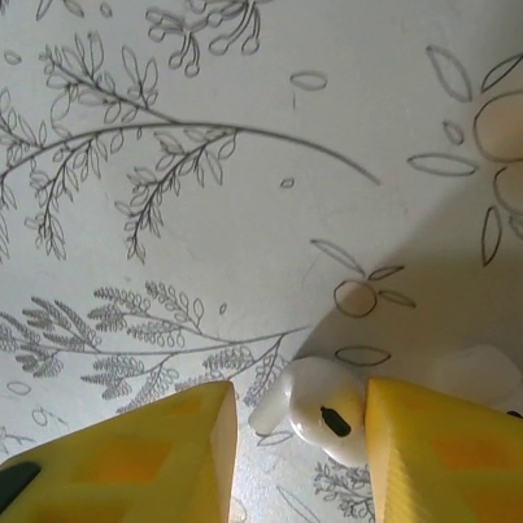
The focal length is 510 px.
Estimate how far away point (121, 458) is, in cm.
7.1
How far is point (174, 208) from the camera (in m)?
0.111
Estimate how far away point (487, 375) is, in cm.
8.8
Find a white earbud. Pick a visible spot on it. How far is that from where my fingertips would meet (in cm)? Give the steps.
Where the fingertips would meet: at (302, 404), depth ≈ 9.3 cm
White earbud: at (316, 392), depth ≈ 10.0 cm
Forward = object depth − fingertip depth = 10.0 − 9.3 = 0.7 cm
Right of the fingertips ≈ 0.3 cm
Down from the fingertips ≈ 0.0 cm
Total distance = √(forward² + right² + down²) = √(0.7² + 0.3² + 0.0²) = 0.8 cm
